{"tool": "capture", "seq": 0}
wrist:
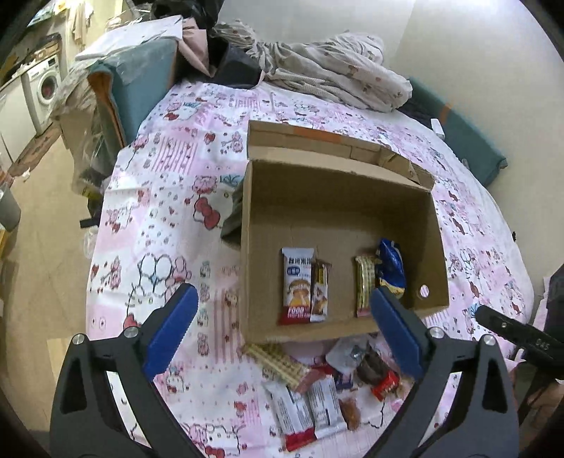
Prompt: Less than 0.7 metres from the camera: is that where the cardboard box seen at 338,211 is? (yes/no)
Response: yes

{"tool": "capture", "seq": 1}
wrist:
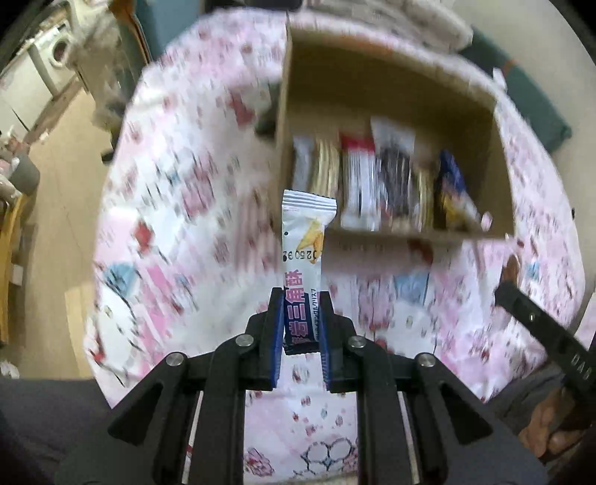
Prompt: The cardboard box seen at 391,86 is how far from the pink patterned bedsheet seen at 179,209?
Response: roughly 0.292 metres

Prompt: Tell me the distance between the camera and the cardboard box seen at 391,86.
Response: roughly 0.219 metres

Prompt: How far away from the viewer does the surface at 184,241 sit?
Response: roughly 0.220 metres

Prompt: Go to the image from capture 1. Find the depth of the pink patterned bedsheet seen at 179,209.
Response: roughly 0.233 metres

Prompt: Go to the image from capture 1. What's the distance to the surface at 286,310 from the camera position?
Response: roughly 0.111 metres

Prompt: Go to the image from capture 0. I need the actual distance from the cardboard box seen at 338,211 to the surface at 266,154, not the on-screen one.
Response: roughly 0.156 metres

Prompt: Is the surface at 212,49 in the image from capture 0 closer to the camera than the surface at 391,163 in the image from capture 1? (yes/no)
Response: no

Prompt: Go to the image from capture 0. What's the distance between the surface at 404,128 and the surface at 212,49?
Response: roughly 0.944 metres

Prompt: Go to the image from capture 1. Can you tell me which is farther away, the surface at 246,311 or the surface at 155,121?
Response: the surface at 155,121

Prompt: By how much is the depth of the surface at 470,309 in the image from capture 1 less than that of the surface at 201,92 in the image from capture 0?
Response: 0.356 metres

